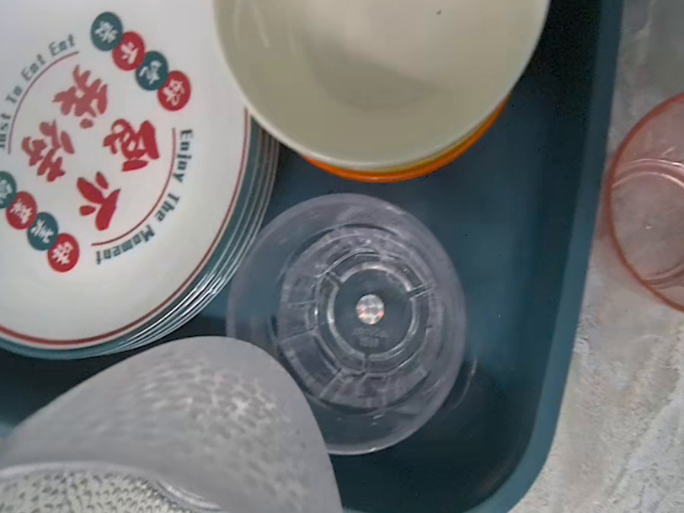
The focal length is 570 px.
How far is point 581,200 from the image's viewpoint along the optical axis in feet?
0.658

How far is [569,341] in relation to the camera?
0.656ft

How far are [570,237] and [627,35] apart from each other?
12.6 centimetres

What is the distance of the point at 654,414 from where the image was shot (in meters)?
0.260

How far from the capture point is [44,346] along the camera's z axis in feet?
0.876

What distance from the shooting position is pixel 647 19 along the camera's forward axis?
269mm

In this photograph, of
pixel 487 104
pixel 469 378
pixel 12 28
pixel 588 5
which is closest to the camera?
pixel 487 104

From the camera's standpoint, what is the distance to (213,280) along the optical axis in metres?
0.257

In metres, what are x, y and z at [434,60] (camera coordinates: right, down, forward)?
(0.038, -0.075, 0.233)

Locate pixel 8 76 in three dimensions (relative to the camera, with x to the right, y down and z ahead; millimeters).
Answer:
(-175, -88, 299)

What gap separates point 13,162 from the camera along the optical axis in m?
0.296

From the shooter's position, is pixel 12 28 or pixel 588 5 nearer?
pixel 588 5

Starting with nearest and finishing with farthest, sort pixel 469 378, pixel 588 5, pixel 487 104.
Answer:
pixel 487 104
pixel 588 5
pixel 469 378

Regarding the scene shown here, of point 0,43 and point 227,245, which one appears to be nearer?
point 227,245

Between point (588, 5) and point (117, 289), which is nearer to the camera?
point (588, 5)

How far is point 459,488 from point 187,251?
0.152 m

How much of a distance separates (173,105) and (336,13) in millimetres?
93

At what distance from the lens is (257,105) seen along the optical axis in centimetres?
19.6

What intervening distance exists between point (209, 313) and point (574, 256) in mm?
180

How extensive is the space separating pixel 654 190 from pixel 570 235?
0.091 meters

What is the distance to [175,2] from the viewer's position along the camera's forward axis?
272 mm

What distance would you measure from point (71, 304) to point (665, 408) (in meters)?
0.285

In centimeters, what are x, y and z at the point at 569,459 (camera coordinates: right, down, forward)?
(10.7, 8.9, 26.6)
